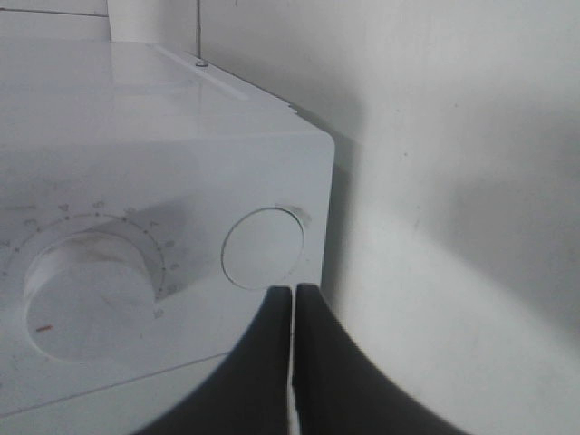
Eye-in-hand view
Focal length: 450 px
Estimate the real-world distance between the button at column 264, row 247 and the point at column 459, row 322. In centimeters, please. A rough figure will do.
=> 7 cm
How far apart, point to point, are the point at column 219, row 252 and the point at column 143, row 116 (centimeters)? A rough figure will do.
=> 6 cm
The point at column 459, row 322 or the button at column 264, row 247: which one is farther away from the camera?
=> the button at column 264, row 247
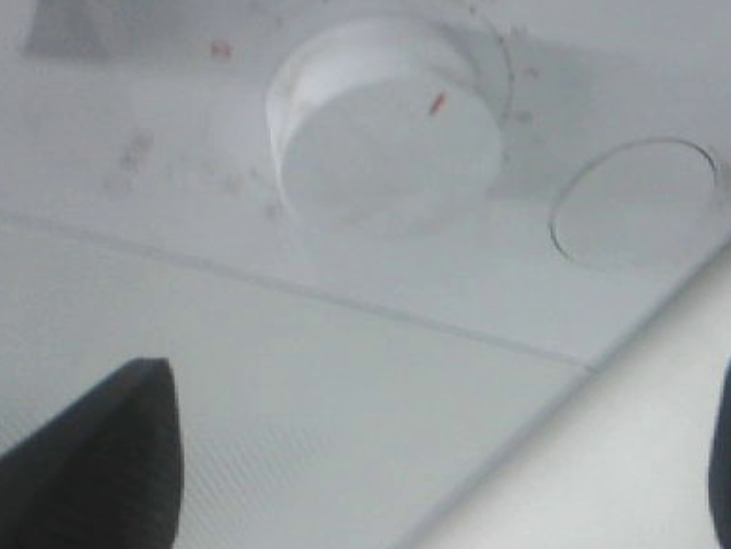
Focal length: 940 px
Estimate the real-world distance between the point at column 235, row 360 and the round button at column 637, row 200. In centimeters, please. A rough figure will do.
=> 9 cm
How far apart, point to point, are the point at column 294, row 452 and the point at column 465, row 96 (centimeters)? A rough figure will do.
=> 12 cm
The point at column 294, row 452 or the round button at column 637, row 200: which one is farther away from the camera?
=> the point at column 294, row 452
